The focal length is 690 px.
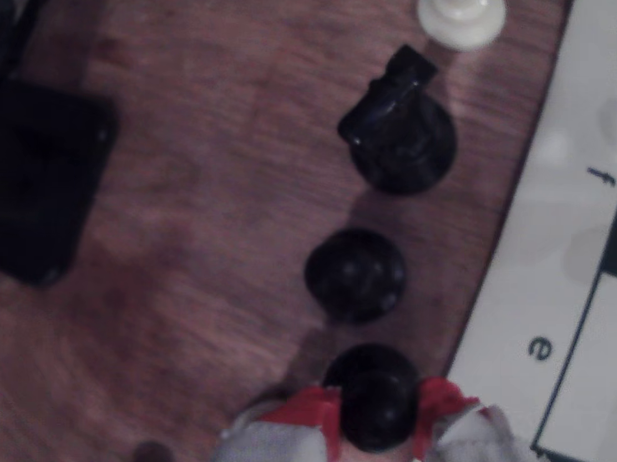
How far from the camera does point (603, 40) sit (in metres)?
0.131

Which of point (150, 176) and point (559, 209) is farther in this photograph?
point (150, 176)

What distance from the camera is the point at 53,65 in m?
0.161

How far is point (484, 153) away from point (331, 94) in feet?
0.113

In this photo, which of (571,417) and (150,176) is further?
(150,176)

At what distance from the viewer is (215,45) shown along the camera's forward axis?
15.2 centimetres

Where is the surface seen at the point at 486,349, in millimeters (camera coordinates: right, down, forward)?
(35, 23, 131)

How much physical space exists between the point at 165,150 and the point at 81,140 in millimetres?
20

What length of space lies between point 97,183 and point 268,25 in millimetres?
53

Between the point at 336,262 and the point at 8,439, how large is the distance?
0.347 feet

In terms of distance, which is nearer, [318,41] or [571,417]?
[571,417]

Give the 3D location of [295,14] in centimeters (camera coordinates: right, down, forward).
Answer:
(-0.3, -4.9, 14.8)

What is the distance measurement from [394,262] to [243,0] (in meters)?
0.071

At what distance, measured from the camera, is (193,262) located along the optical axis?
14.7 centimetres

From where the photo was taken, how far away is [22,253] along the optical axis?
14.9cm

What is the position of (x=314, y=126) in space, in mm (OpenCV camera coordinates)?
(1, -22, 144)

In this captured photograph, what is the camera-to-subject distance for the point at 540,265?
0.130 meters

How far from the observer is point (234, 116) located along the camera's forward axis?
149 millimetres

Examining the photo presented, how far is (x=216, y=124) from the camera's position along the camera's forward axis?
5.88 inches

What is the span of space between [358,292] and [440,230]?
3.4 cm

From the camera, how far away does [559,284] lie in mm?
129
